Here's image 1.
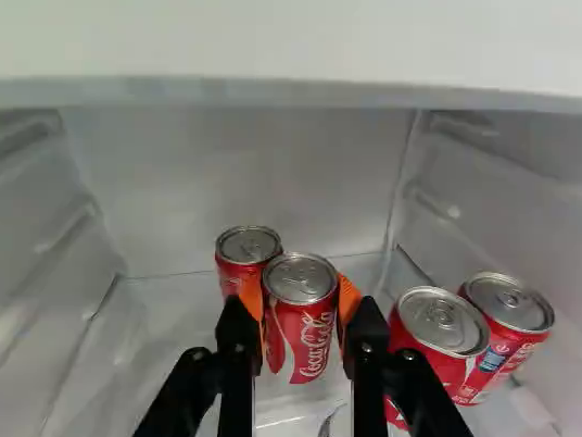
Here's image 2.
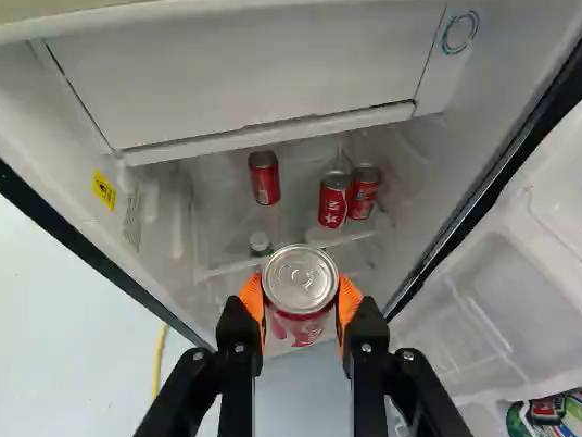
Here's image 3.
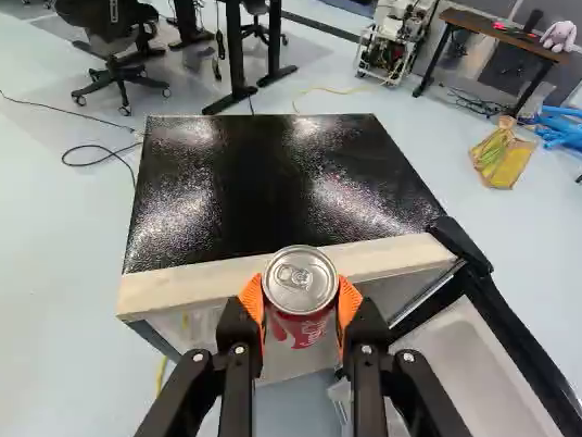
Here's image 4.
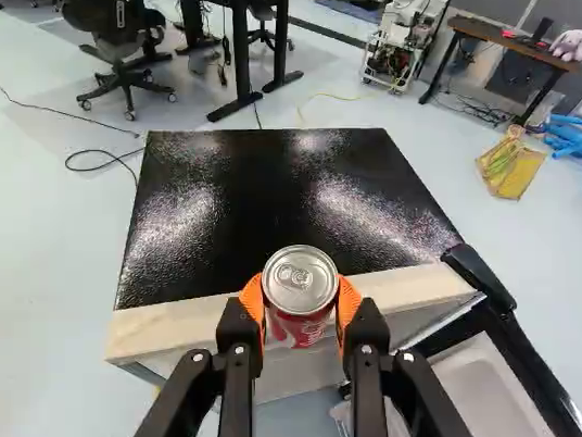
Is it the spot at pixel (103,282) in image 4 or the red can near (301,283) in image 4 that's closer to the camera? It's the red can near (301,283) in image 4.
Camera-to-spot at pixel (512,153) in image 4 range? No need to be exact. The depth is 1.78 m.
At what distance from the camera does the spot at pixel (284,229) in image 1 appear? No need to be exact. Maybe 0.36 m.
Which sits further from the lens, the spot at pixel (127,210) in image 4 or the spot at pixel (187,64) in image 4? The spot at pixel (187,64) in image 4 is the farther one.
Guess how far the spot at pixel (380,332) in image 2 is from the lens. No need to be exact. The depth is 0.13 m.
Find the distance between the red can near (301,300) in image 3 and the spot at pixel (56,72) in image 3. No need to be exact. Just about 3.04 m.
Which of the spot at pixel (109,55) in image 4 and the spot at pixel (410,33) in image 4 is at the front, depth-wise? The spot at pixel (109,55) in image 4 is nearer.
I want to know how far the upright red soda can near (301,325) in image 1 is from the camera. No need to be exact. Its depth is about 0.16 m.
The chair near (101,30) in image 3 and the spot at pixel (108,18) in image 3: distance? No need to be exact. It comes to 0.13 m.
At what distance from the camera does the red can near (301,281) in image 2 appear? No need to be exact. 0.18 m from the camera.
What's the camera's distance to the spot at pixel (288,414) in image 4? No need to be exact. Roughly 0.84 m.
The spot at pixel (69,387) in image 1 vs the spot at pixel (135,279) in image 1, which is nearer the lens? The spot at pixel (69,387) in image 1 is closer.
